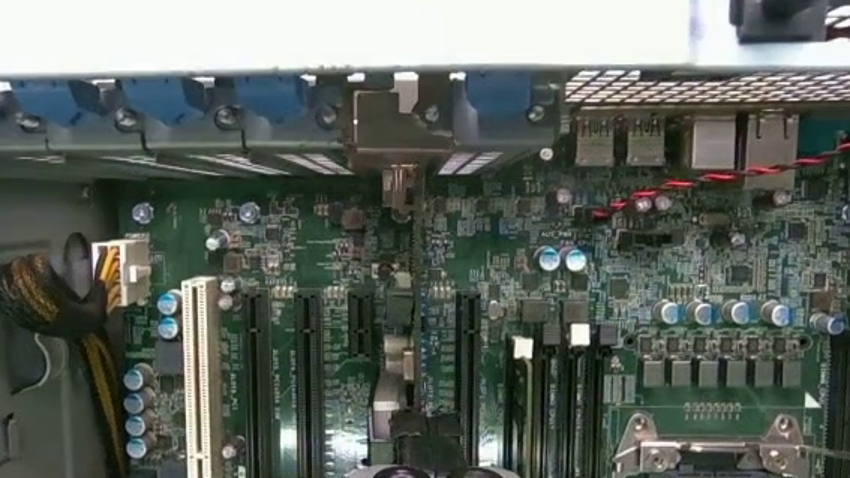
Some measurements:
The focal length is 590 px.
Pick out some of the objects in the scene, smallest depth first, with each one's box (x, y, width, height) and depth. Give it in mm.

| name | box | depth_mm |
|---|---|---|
| white power connector | [91, 238, 60, 69] | 217 |
| silver blue capacitor | [810, 312, 37, 24] | 217 |
| silver blue capacitor | [534, 246, 27, 27] | 219 |
| black memory slot | [348, 289, 27, 68] | 220 |
| silver blue capacitor | [559, 246, 29, 27] | 220 |
| black memory slot | [454, 292, 27, 174] | 222 |
| silver blue capacitor | [157, 318, 23, 22] | 224 |
| silver blue capacitor | [156, 289, 25, 27] | 225 |
| silver blue capacitor | [123, 364, 31, 27] | 228 |
| silver blue capacitor | [123, 388, 31, 27] | 228 |
| silver blue capacitor | [124, 409, 32, 29] | 229 |
| silver blue capacitor | [126, 433, 30, 27] | 230 |

